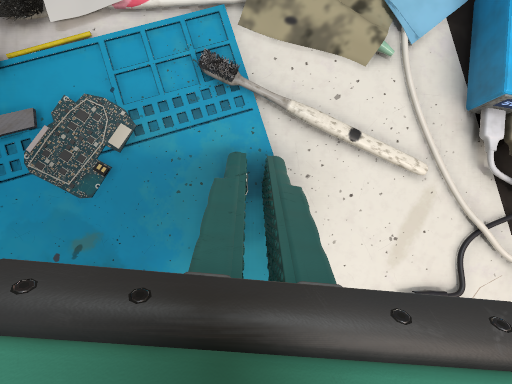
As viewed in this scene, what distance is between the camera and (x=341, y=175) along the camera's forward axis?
0.221m

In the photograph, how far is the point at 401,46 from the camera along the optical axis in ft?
0.764

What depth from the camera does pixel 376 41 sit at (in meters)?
0.219

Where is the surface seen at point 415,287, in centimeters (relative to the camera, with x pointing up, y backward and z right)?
(-6.4, -21.9, 10.8)

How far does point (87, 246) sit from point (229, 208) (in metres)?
0.121

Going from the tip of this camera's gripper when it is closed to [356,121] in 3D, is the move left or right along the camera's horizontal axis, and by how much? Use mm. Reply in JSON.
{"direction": "right", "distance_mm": 71}

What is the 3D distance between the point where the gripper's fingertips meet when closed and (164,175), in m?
0.058

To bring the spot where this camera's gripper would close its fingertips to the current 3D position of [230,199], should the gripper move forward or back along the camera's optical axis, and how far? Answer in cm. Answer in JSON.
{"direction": "back", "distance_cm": 6.8}

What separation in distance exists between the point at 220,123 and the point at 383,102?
0.379ft

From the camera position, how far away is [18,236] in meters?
0.199

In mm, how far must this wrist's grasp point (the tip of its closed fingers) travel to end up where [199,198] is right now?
40

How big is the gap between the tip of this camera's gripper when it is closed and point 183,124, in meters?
0.056

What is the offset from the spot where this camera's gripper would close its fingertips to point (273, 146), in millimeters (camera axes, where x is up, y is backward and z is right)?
(18, -12, 13)

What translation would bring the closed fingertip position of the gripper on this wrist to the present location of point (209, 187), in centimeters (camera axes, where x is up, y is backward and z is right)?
(-1.0, -0.3, -2.9)

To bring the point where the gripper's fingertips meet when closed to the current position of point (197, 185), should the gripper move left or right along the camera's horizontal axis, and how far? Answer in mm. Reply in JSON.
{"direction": "left", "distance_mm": 37}

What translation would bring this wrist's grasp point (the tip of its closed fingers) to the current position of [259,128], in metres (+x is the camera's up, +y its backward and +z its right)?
(0.029, -0.009, 0.003)

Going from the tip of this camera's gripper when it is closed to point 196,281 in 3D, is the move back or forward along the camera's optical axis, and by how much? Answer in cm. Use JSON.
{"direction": "back", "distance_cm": 13.2}

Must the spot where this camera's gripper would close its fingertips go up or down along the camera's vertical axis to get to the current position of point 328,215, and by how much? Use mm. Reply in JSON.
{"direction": "down", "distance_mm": 29}

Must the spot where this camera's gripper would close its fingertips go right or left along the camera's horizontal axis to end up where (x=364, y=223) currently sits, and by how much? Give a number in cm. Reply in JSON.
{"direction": "right", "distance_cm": 7.5}

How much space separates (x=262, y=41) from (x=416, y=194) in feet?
0.494
